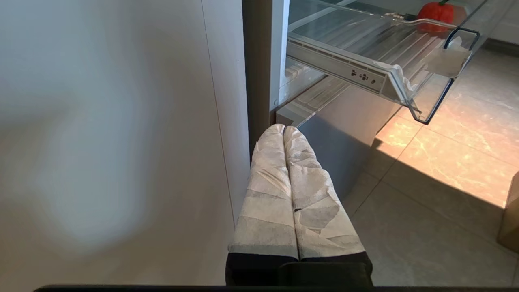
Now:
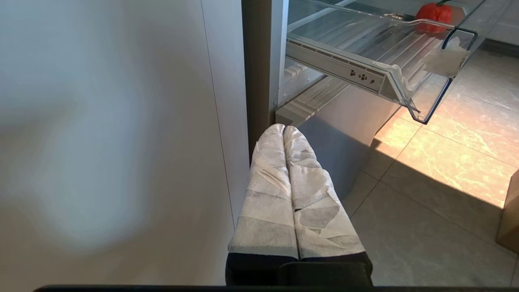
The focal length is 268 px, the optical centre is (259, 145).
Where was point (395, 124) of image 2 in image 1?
[397, 124]
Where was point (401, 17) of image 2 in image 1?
[403, 16]
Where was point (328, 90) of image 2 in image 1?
[329, 90]
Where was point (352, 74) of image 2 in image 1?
[353, 73]
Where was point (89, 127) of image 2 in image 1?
[89, 127]
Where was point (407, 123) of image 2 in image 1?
[409, 123]
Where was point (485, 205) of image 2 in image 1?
[487, 205]
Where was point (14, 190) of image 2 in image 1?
[14, 191]
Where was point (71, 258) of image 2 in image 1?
[71, 258]
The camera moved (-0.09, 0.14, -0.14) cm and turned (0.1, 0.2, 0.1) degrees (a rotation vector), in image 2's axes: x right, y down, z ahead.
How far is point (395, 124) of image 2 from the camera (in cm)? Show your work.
Same point in image 1: (397, 124)
Lens distortion: small
Without the rotation = (397, 124) rotated by (-0.1, -0.2, -0.1) degrees = (396, 124)
Disparity in x = 396 - 395 = 1 px, too small to triangulate
Depth ≈ 180.2 cm
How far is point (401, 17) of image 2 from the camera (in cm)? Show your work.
Same point in image 1: (403, 16)
Lens distortion: small
Without the rotation = (403, 16) rotated by (-0.1, -0.2, -0.1) degrees = (401, 17)
Disparity in x = 401 - 401 = 0 px, too small to triangulate
Depth ≈ 76.7 cm
